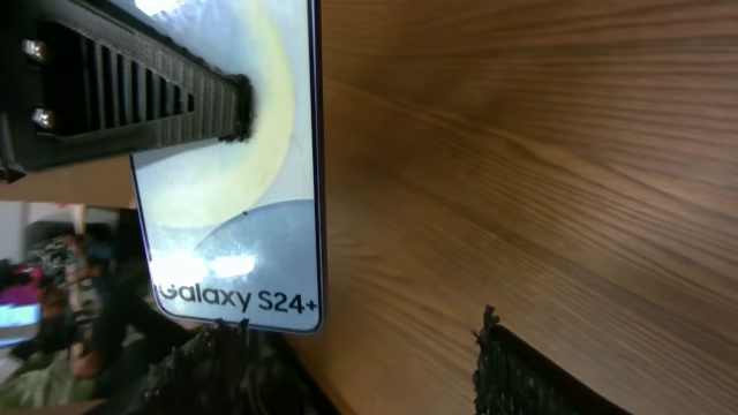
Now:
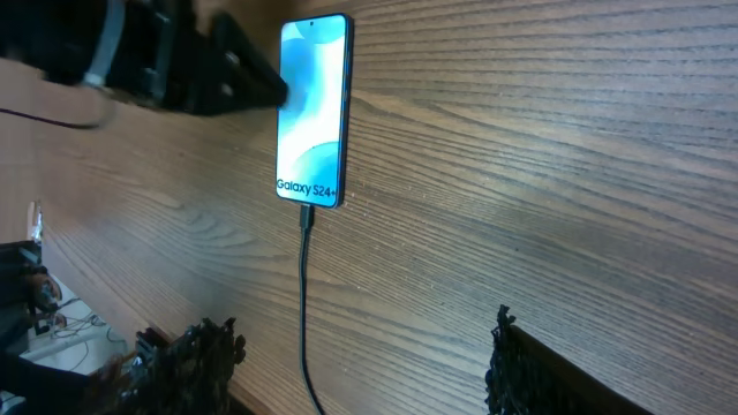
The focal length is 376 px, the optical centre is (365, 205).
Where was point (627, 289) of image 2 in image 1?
out of view
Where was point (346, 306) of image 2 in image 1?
[462, 343]
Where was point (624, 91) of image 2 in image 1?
out of view
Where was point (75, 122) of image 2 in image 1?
hidden
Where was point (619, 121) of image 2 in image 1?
out of view
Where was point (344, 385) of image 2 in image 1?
out of view
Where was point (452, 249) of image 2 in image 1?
[598, 317]
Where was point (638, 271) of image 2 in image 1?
out of view
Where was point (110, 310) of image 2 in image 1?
hidden
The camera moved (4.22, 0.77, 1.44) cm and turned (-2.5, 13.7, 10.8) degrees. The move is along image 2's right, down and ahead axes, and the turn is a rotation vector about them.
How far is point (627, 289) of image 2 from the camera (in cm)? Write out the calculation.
Same point in image 1: out of view, so can't triangulate
Estimated depth ≈ 22.0 cm
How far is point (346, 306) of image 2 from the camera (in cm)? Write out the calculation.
Same point in image 1: (462, 343)
Lens distortion: small
Without the rotation = (462, 343) rotated by (2.5, -13.7, -10.8) degrees = (391, 309)
Shift in x = 391 − 346 = 45 px
Pixels from centre = 391 − 365 = 26 px
Depth = (focal length × move right − pixels from centre × move ahead) ÷ shift = (376 × 4.22 − 26 × 1.44) ÷ 45 = (1586.72 − 37.44) ÷ 45 = 1549.28 ÷ 45 = 34.4 cm
